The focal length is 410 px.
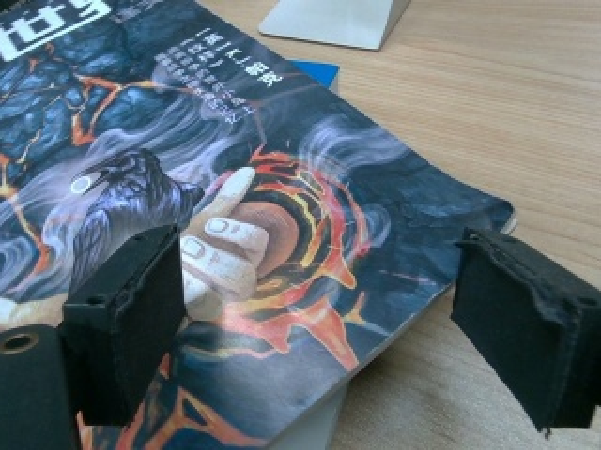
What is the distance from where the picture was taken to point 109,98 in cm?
15.5

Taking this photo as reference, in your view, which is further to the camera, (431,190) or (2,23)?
(2,23)

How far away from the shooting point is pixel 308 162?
0.124 metres

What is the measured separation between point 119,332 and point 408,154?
8.0 centimetres

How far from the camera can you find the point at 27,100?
16.4 cm

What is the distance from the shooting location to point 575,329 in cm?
6.3

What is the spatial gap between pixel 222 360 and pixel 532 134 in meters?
0.170

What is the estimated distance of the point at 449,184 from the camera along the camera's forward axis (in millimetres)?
98

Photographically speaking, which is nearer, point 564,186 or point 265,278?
point 265,278

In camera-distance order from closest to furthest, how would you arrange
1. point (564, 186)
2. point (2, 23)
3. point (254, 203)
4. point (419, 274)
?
point (419, 274)
point (254, 203)
point (564, 186)
point (2, 23)

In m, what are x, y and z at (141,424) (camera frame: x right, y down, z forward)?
(-0.029, 0.037, 0.074)

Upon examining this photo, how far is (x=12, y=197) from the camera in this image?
4.74 inches

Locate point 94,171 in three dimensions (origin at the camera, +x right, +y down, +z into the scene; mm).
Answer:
(-64, -17, 124)

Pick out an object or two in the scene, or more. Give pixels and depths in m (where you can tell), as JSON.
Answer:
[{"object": "blue book", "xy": [314, 72]}, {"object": "cover", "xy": [29, 120], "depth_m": 0.155}]

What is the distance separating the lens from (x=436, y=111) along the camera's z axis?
0.199 meters

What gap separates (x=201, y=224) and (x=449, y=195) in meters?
0.065

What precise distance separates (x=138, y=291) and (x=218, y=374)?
24 mm

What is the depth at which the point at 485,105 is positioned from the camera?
19.7 cm
